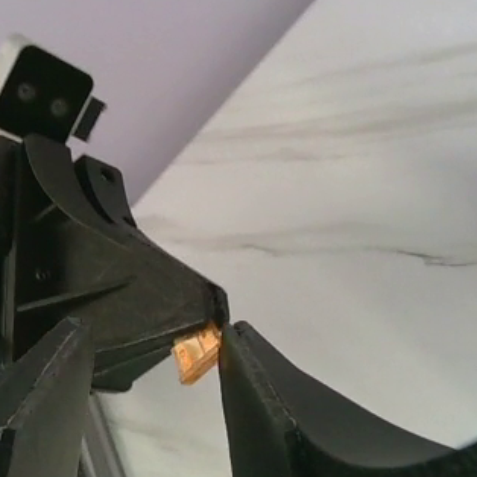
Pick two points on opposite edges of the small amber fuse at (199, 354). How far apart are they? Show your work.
Actual size ≈ 1.1 cm
Edge pixels: (191, 336), (206, 370)
Size in pixels = sqrt((206 - 191)^2 + (370 - 336)^2) = 37 px
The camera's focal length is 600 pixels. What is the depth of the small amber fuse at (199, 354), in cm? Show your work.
Depth = focal length * actual size / size in pixels = 600 * 1.1 / 37 = 17.8 cm
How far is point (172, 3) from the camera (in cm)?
66.5
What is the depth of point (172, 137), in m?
0.753
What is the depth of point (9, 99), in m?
0.269
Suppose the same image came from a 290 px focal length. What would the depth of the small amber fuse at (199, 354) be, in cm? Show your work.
Depth = focal length * actual size / size in pixels = 290 * 1.1 / 37 = 8.6 cm
